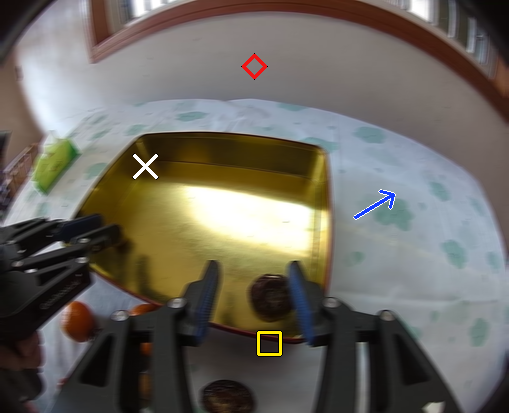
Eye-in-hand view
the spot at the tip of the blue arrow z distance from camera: 21.0 cm.
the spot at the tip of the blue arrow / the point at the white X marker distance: 34.4 cm.
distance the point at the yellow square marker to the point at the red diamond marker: 54.9 cm.
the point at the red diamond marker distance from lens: 39.5 cm.
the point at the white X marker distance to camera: 24.5 cm.
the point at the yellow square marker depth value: 12.6 cm.
